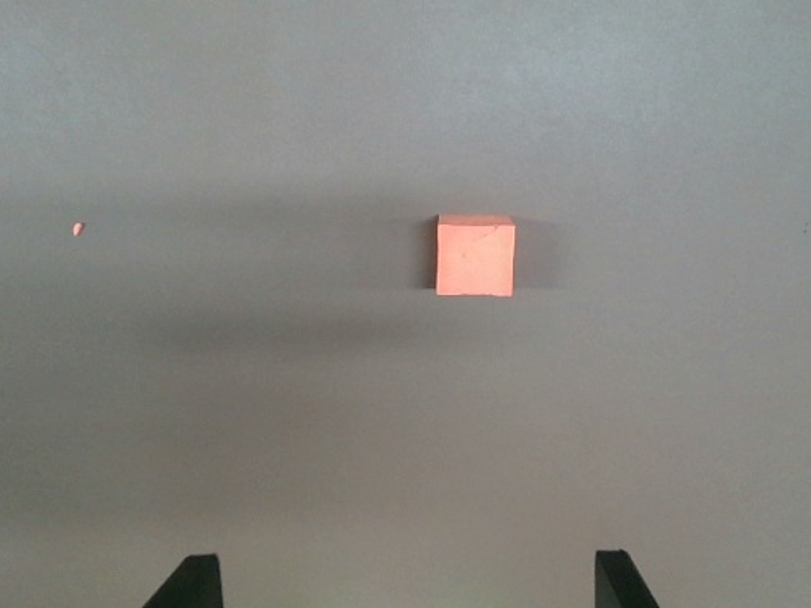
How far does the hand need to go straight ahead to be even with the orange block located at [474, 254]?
36.4 cm.
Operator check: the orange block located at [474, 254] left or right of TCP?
Right.
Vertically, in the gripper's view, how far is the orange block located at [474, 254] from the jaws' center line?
7.9 cm up.
